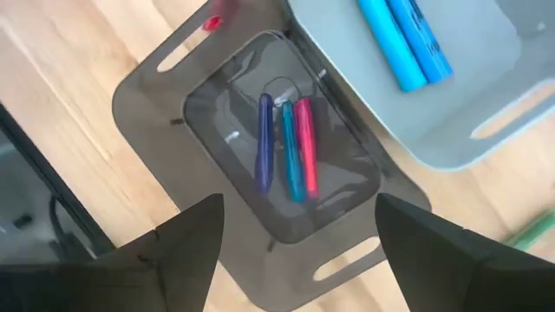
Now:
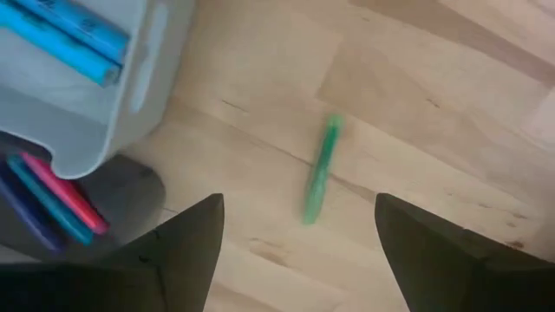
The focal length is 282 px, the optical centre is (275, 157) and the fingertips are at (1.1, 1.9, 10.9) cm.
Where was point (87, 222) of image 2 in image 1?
[309, 184]
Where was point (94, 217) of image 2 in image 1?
[315, 183]
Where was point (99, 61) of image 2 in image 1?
[421, 76]
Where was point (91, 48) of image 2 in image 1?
[419, 64]
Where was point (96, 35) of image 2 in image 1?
[437, 58]
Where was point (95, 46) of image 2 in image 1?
[428, 64]
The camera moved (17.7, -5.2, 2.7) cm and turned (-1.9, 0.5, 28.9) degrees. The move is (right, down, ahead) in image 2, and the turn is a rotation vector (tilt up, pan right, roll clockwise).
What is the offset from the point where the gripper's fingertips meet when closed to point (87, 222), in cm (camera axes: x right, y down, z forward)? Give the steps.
Same point in image 1: (309, 184)
Lens distortion: small
Without the rotation = (309, 184) rotated by (1.9, -0.5, -28.9) degrees = (313, 156)
Shift in x = 313 - 87 = 226 px
Pixels from centre = 313 - 275 = 38 px
Depth = (focal length × move right - pixels from centre × move ahead) / shift = (282 × 17.7 - 38 × 2.7) / 226 = (4991.4 - 102.6) / 226 = 4888.8 / 226 = 21.6 cm
Right of the camera ≈ -14.6 cm
Down from the camera ≈ 5.0 cm
From the fingertips = (right, down, depth) - fingertips = (-14.6, 5.0, 21.6) - (1.1, 1.9, 10.9) = (-15.7, 3.1, 10.7) cm
Between the fingers? no
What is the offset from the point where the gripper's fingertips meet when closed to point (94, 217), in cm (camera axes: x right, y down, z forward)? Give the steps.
Same point in image 1: (315, 183)
Lens distortion: small
Without the rotation = (315, 183) rotated by (1.9, -0.5, -28.9) degrees = (318, 152)
Shift in x = 318 - 94 = 224 px
Pixels from centre = 318 - 275 = 43 px
Depth = (focal length × move right - pixels from centre × move ahead) / shift = (282 × 17.7 - 43 × 2.7) / 224 = (4991.4 - 116.1) / 224 = 4875.3 / 224 = 21.8 cm
Right of the camera ≈ -14.3 cm
Down from the camera ≈ 4.7 cm
From the fingertips = (right, down, depth) - fingertips = (-14.3, 4.7, 21.8) - (1.1, 1.9, 10.9) = (-15.4, 2.8, 10.9) cm
Between the fingers? no
